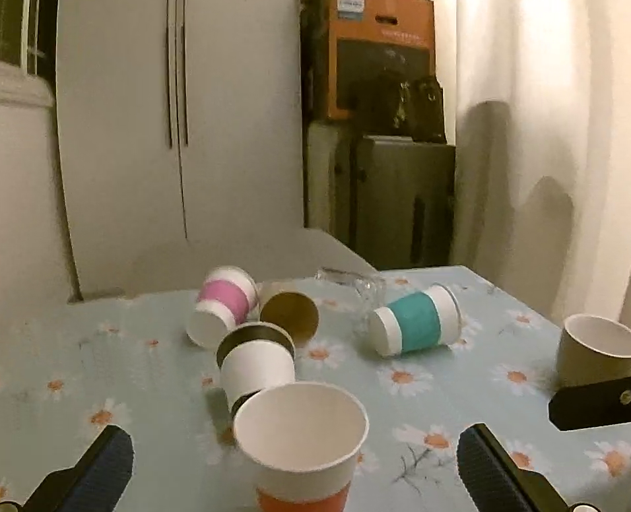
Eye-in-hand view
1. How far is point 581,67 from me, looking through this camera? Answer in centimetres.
81.0 centimetres
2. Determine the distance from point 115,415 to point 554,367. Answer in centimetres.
48.0 centimetres
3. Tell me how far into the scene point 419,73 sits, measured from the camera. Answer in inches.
54.8 inches
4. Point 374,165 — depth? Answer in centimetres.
123.9 centimetres
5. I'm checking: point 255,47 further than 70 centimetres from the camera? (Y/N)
Y
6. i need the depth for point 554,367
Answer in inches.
16.1 inches
